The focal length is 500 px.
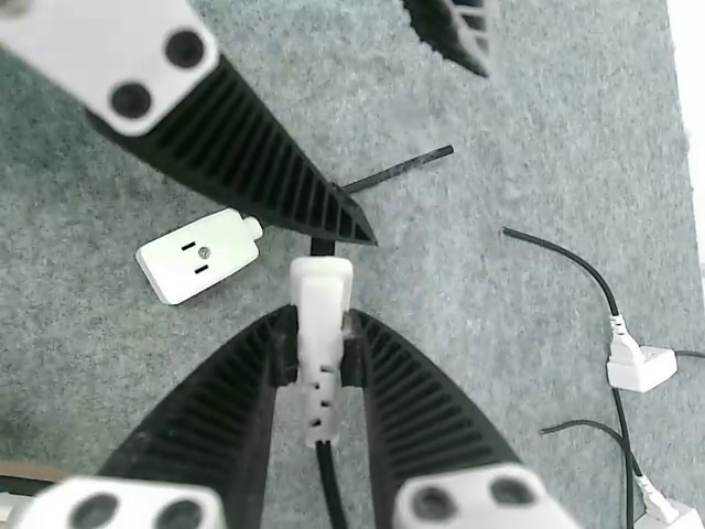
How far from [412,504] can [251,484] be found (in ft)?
0.10

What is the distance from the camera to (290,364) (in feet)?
0.39

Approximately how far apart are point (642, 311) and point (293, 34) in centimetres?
33.7

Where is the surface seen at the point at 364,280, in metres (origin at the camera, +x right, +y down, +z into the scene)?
(0.001, 0.009, 0.289)

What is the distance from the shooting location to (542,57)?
37.1 centimetres

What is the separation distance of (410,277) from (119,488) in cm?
24.3

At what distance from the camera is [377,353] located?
116 mm

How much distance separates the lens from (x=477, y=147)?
33.7cm

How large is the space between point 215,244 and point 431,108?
0.17m

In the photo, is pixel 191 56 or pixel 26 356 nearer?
pixel 191 56

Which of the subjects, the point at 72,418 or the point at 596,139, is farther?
the point at 596,139

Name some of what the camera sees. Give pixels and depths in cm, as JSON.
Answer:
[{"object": "grey carpet", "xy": [551, 132], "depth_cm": 37.0}, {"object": "loose outlet socket", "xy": [199, 257], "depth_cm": 23.1}]

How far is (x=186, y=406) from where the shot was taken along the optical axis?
9.2cm

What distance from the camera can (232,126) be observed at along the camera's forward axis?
3.64 inches

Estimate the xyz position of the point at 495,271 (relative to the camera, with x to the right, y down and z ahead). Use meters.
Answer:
(0.090, 0.004, 0.336)

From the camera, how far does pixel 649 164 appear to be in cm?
42.1

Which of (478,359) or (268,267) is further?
(478,359)

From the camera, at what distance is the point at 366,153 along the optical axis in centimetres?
29.6
